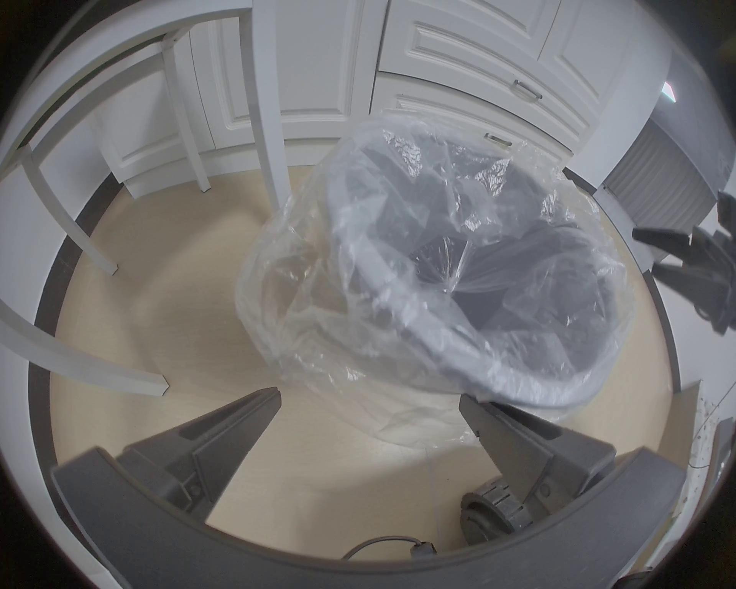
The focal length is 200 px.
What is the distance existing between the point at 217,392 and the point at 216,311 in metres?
0.131

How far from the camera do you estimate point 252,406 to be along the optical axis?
7.0cm

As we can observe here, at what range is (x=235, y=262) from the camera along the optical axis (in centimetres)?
32.8

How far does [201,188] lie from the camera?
15.47 inches

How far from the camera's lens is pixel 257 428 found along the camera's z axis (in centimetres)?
7.1

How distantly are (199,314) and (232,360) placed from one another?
107 mm

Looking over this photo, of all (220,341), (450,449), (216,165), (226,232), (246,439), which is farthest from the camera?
(216,165)

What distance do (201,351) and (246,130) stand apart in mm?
505

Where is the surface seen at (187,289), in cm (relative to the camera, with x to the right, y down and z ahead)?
(-33.3, -1.1, 28.9)

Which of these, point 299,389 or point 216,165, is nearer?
point 299,389

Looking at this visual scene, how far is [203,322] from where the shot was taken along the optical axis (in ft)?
0.885

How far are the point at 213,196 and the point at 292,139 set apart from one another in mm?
252

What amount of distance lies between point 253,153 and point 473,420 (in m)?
0.664

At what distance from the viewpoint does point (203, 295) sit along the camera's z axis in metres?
0.289

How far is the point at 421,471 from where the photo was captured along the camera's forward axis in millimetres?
217

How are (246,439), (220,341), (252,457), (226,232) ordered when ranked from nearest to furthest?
(246,439)
(252,457)
(220,341)
(226,232)

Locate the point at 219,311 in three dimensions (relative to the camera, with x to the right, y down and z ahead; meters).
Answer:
(-0.246, 0.026, 0.283)

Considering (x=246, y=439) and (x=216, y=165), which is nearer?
(x=246, y=439)

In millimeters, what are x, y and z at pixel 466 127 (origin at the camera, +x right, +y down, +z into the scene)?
(272, -465, 410)

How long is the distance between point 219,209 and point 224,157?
0.177 m

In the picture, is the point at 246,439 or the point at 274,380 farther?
the point at 274,380

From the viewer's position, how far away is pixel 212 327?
26.9cm

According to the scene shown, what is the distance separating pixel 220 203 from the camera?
0.392 meters
